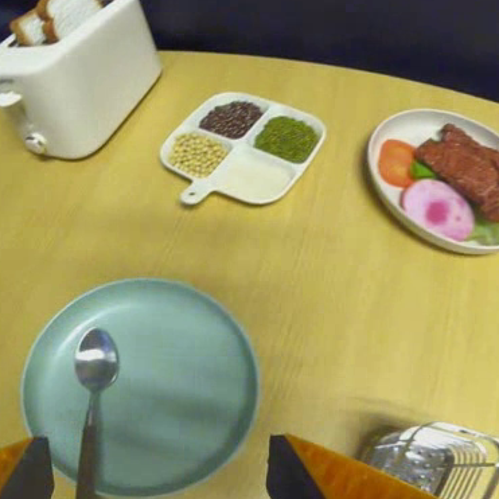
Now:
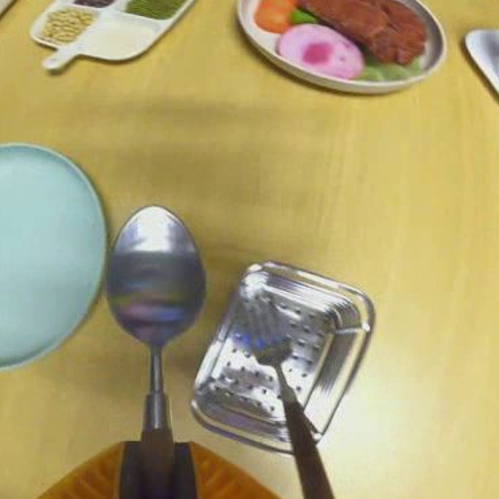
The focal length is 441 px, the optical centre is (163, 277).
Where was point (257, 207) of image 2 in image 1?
[386, 364]
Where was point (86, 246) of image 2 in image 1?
[236, 392]
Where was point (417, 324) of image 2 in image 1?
out of view
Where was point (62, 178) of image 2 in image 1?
[215, 324]
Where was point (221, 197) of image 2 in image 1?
[355, 353]
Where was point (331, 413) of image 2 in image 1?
out of view
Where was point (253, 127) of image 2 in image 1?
[384, 283]
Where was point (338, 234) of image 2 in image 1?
[453, 386]
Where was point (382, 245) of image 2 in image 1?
[486, 394]
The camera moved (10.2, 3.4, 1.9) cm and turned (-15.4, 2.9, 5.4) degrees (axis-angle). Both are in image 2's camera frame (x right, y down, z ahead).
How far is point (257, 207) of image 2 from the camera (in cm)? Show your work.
Match in image 1: (386, 364)
Lens distortion: too large to triangulate
Depth by eye ≈ 32.8 cm
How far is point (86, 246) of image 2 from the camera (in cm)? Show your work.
Match in image 1: (236, 392)
Lens distortion: too large to triangulate
Depth by eye ≈ 34.3 cm
